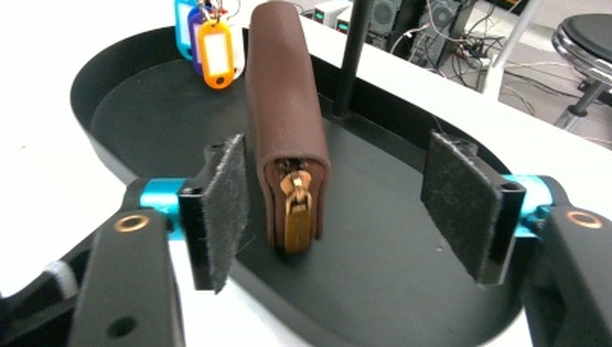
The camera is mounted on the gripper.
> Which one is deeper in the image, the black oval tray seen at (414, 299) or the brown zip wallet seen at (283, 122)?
black oval tray
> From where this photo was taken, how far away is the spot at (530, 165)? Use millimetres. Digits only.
243
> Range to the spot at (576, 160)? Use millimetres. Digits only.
256
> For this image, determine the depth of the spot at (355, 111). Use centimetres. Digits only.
24.9
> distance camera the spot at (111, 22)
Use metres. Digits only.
0.320
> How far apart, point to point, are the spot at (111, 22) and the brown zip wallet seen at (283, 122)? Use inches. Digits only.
11.9
